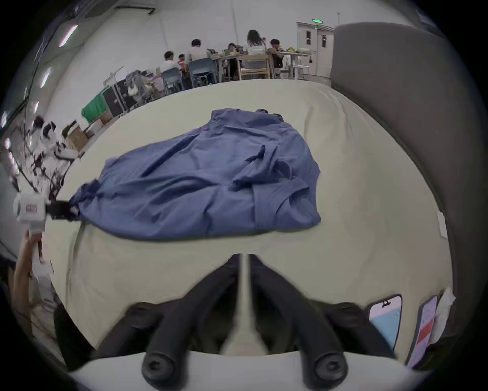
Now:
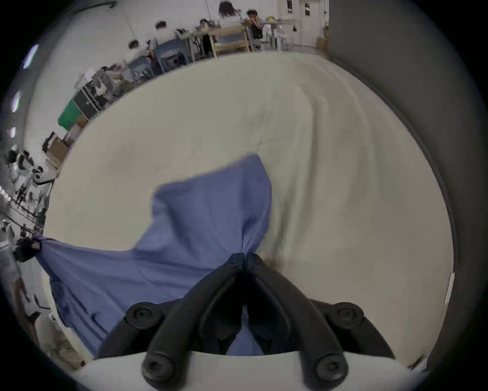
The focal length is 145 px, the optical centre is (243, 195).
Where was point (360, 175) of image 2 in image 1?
[337, 133]
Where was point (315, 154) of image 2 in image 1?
[310, 123]
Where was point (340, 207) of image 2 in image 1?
[324, 142]
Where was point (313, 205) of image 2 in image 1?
[308, 139]
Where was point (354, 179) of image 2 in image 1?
[333, 134]
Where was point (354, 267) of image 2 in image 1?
[337, 166]
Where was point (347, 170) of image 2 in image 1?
[328, 130]
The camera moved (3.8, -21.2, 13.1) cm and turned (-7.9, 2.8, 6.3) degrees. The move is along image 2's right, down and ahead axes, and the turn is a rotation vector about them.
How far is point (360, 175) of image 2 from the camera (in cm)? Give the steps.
In image 1: (337, 133)
Lens distortion: too large to triangulate
Estimated depth ≈ 18.0 cm
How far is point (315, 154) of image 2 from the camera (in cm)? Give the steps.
In image 1: (310, 123)
Lens distortion: too large to triangulate
Estimated depth ≈ 20.4 cm
